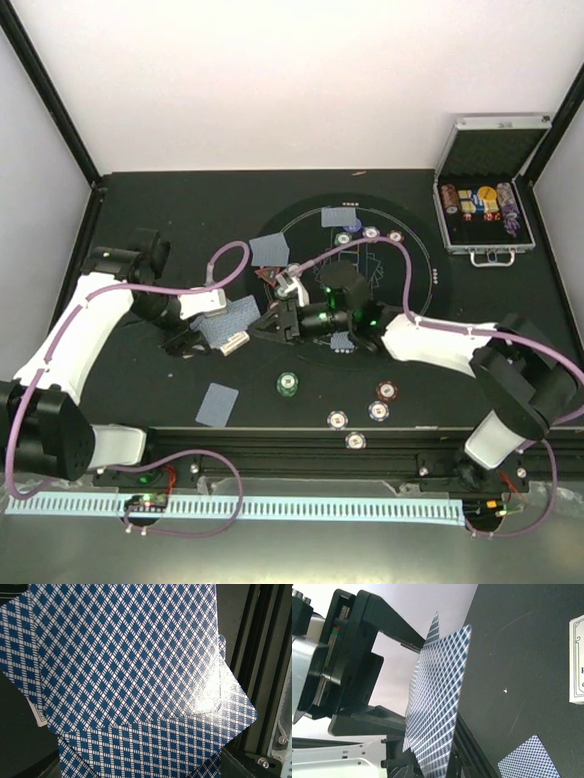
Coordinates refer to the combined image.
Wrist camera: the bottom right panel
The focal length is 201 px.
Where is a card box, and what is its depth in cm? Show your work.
Pixel: (583, 660)
Edges: (583, 614), (583, 703)
Span in the image = 703 - 614 = 89 px
Actual span ~ 9.0 cm
Distance from the camera = focal length * actual span / span in the image = 201 * 9.0 / 89 = 20.3 cm
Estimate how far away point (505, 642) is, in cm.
33.6
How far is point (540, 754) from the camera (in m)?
0.242
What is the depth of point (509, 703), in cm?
30.7
